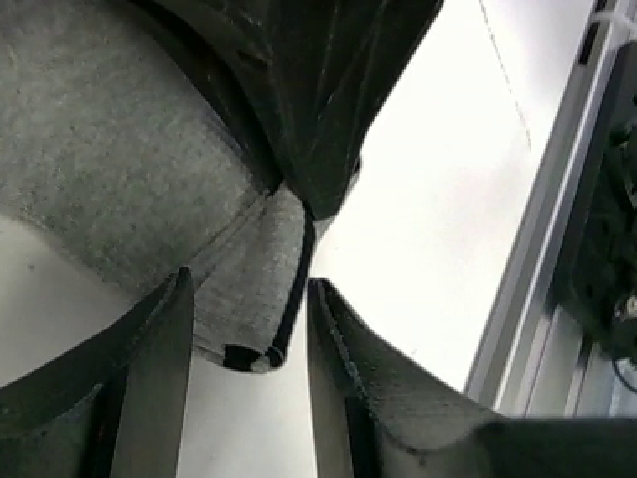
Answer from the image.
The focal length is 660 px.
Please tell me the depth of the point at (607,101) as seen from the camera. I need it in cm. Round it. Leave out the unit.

38

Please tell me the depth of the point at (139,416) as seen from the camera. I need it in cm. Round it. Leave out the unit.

10

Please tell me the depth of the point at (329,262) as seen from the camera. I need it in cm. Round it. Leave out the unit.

24

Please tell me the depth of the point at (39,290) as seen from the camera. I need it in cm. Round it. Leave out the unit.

18

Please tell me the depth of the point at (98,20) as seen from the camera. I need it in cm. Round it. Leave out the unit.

20

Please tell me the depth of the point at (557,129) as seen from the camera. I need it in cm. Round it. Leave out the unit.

35

